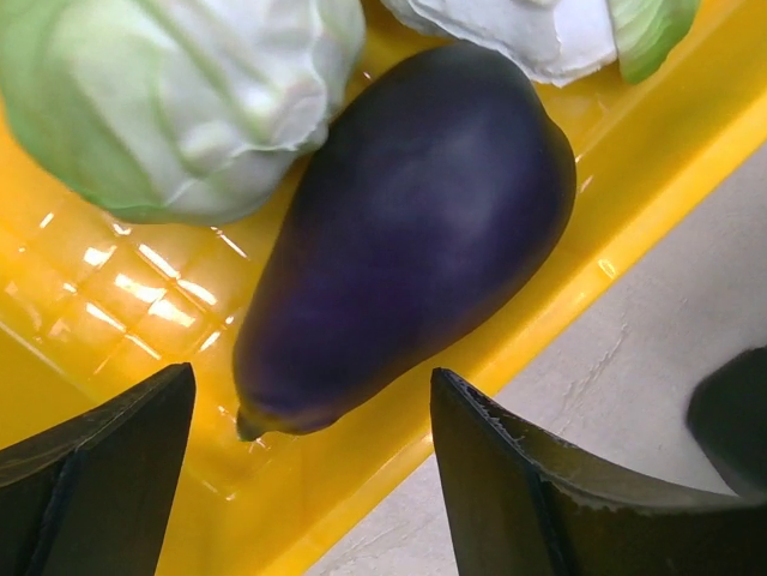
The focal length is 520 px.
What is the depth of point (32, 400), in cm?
19.5
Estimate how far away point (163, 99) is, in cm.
11.0
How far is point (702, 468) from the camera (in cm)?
24.0
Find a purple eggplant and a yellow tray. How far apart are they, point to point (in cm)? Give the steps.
Purple eggplant: at (429, 209), depth ~ 13.0 cm
Yellow tray: at (10, 305), depth ~ 20.7 cm
Offset in the image plane ~ 15.7 cm
Depth offset = 20.7 - 13.0 = 7.7 cm
Total distance = sqrt(offset in the image plane**2 + depth offset**2) = sqrt(15.7**2 + 7.7**2) = 17.5 cm
